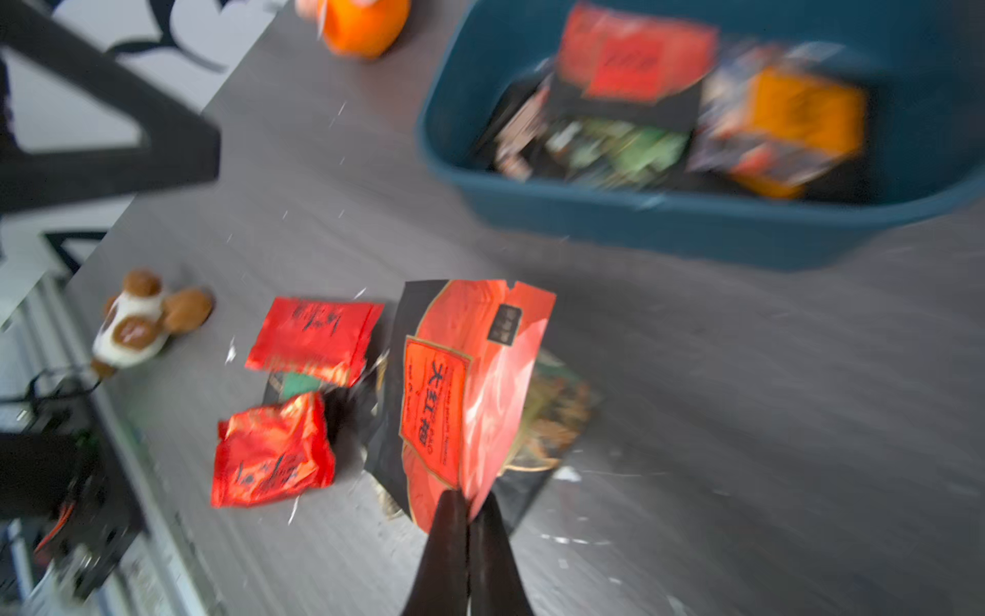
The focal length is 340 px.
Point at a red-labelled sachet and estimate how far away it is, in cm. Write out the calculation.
Location: (313, 339)
Opposite edges: (307, 373), (320, 301)
Apparent size = √((320 − 307)² + (373 − 301)²) = 73 px
Actual size ≈ 4.9 cm
Distance = focal length × actual size ÷ apparent size = 340 × 4.9 ÷ 73 = 22.8 cm
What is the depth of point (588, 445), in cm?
18.2
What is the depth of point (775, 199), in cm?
16.2
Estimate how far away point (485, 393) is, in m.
0.085
